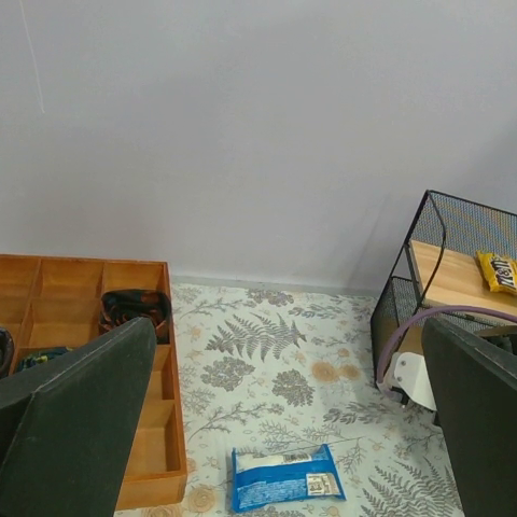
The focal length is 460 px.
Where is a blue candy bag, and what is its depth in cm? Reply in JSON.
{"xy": [280, 478], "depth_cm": 48.6}
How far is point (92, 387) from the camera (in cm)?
10.1
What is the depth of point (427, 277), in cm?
61.6
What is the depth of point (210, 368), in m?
0.614
